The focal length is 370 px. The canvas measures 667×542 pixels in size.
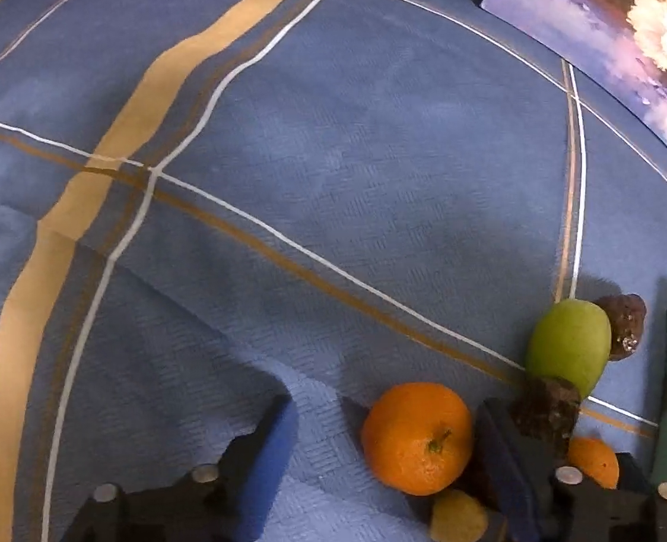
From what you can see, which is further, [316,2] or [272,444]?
[316,2]

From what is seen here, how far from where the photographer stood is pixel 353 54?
0.182 metres

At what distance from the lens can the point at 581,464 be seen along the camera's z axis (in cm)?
10.9

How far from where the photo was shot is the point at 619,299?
0.140 metres

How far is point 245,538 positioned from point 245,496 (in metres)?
0.010

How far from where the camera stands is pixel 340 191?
15.2 centimetres

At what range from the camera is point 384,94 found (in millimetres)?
175

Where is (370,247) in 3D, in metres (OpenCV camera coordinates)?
(0.015, -0.009, 0.146)

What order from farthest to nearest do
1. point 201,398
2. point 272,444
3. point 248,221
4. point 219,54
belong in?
point 219,54
point 248,221
point 201,398
point 272,444

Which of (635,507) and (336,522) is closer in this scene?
(635,507)

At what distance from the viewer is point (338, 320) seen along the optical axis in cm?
13.4

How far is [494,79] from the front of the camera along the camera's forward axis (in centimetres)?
20.1

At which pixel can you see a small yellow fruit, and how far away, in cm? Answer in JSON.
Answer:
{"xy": [458, 519], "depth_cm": 9.9}

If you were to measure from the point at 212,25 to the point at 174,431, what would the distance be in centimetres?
21.4

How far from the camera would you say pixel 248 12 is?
184mm

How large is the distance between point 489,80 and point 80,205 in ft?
0.787

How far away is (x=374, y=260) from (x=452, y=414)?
0.219ft

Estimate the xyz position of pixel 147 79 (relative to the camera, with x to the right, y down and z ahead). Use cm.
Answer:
(-10.1, -10.2, 15.6)
